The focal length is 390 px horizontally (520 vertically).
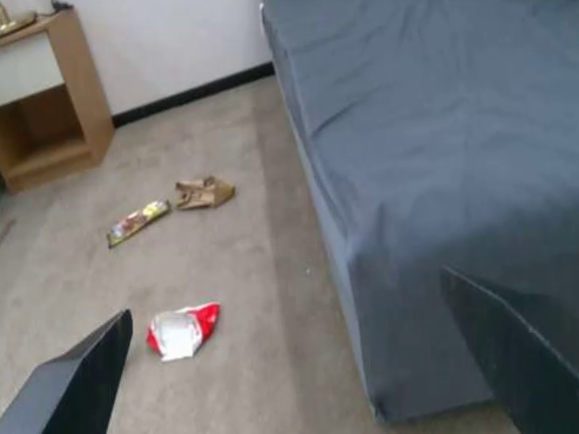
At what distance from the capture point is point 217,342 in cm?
77.6

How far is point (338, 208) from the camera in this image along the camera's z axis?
1.605 ft

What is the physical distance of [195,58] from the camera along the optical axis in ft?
5.732

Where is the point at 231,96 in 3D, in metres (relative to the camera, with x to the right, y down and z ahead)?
(-0.264, -0.409, 1.753)

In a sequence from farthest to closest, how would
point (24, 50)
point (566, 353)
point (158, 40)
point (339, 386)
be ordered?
point (158, 40) > point (24, 50) > point (339, 386) > point (566, 353)

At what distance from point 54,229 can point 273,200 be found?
29.96 inches

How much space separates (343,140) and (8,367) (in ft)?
2.799

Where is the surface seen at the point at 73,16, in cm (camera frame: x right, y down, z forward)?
(-89.6, -62.5, 155.1)

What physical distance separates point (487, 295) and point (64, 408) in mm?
111

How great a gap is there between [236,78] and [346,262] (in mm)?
1512

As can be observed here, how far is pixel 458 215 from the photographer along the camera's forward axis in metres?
0.418

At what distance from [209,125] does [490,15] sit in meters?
1.069

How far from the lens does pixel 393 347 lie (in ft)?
1.438

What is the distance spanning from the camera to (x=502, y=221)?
16.19 inches

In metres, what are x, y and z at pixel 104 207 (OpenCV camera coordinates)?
(-0.632, -0.026, 1.277)

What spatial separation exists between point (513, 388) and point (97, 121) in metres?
1.768

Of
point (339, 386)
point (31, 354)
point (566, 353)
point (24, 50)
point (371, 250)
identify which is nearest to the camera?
point (566, 353)

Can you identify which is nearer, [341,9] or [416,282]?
[416,282]

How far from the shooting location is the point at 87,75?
1.579 m

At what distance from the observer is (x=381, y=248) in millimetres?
414

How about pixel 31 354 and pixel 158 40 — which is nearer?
pixel 31 354

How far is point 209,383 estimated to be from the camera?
0.712m

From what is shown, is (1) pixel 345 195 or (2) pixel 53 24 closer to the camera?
(1) pixel 345 195
